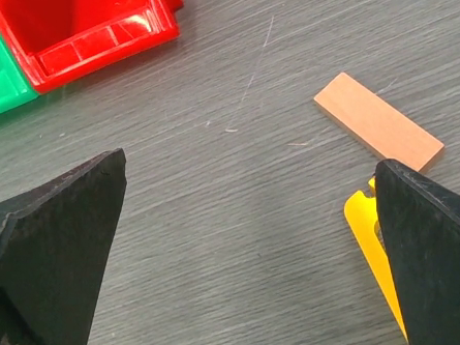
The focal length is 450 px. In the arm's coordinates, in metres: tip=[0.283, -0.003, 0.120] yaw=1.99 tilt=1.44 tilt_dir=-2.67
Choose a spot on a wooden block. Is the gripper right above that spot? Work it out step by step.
Wooden block: at (377, 124)
Spot straight below the gripper: (324, 250)
Error right in the image ≈ 0.038 m
Error up in the image ≈ 0.063 m
Image right, in the arm's axes = (cos(yaw), sin(yaw)) = (cos(1.99), sin(1.99)) = (-0.407, 0.913)
Image up, in the arm's axes = (-sin(yaw), cos(yaw)) = (-0.913, -0.407)
Move = error right * image right + error up * image up = 0.038 * (-0.407, 0.913) + 0.063 * (-0.913, -0.407) = (-0.073, 0.009) m
Target = tip + move = (0.283, -0.003) + (-0.073, 0.009) = (0.210, 0.006) m
Distance to move = sqrt((-0.073)^2 + 0.009^2) = 0.074 m
Lined up (within 0.02 m)? 0.074 >= 0.02, so no
